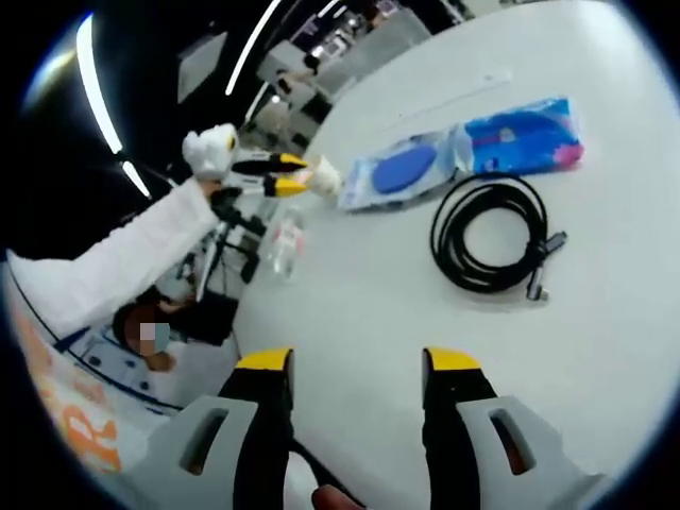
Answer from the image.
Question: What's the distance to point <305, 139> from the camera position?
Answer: 3852 millimeters.

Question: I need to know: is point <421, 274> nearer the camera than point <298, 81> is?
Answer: Yes.

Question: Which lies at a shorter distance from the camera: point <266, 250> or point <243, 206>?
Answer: Point <266, 250>.

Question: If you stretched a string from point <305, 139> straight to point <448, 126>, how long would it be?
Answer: 4172 millimeters.

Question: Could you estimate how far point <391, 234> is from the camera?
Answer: 271 millimeters.

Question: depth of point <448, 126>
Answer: 271 millimeters.

